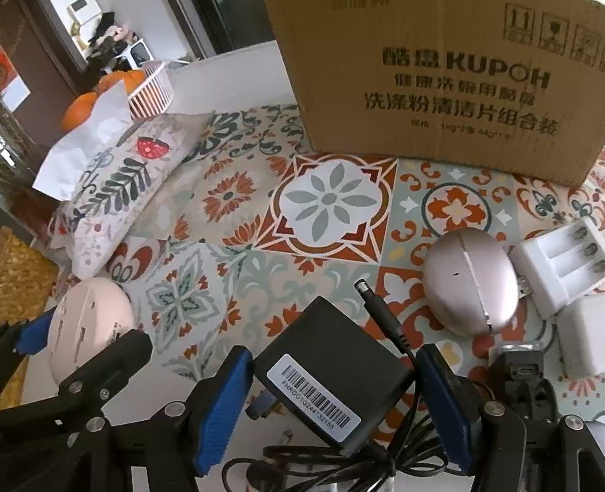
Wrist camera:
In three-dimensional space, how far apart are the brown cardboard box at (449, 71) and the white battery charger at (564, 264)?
Roughly 14.0 centimetres.

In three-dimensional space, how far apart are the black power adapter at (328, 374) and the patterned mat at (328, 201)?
Roughly 14.4 centimetres.

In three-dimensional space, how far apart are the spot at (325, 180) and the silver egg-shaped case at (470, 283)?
Roughly 13.9 centimetres.

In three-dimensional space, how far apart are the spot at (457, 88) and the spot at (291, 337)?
Roughly 17.6 centimetres.

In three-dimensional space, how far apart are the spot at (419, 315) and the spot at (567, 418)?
Roughly 10.6 centimetres.

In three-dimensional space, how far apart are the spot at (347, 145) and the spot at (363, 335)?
Roughly 17.2 centimetres.

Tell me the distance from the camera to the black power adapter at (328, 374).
Roughly 9.4 centimetres.

